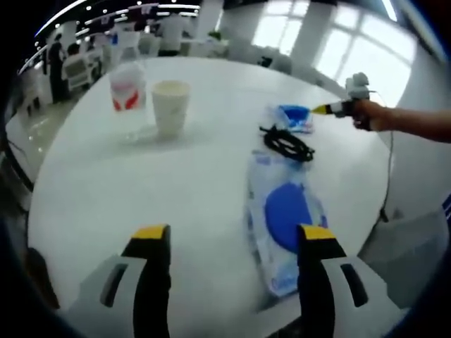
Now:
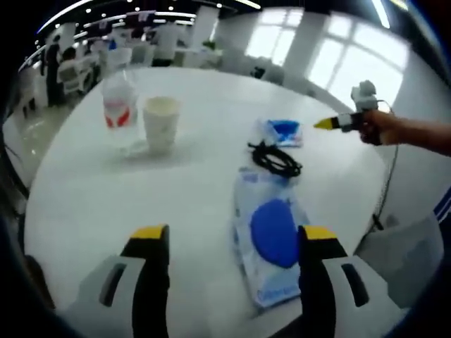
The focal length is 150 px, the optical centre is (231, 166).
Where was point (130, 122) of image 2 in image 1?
[138, 105]
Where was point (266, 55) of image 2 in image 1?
[273, 45]
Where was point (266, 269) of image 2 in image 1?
[280, 255]
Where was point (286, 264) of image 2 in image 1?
hidden
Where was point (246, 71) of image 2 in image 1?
[254, 60]
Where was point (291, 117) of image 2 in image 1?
[300, 103]
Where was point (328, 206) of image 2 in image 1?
[339, 193]
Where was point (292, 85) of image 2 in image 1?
[300, 75]
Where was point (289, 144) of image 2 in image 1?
[300, 129]
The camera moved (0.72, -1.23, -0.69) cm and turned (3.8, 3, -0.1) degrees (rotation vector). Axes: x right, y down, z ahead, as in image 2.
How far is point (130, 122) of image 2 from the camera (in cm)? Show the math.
In image 1: (138, 105)
Lens distortion: too large to triangulate
Depth by eye ≈ 17.8 cm
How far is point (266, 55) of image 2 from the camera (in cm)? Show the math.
In image 1: (273, 45)
Lens distortion: too large to triangulate
Depth by eye ≈ 286.6 cm
